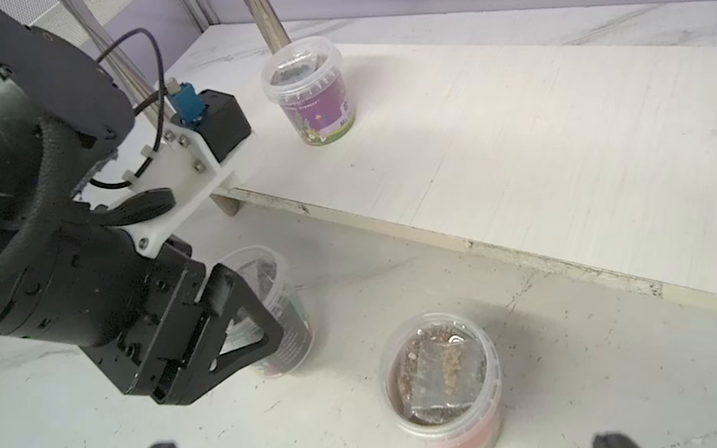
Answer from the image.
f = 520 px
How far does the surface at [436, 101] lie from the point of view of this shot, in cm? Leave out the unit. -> 44.0
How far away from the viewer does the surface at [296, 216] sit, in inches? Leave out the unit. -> 20.3
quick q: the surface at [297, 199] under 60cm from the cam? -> Yes
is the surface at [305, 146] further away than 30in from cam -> No
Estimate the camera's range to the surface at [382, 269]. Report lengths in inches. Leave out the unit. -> 17.3
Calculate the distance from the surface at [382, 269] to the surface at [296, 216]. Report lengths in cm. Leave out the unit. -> 11.8
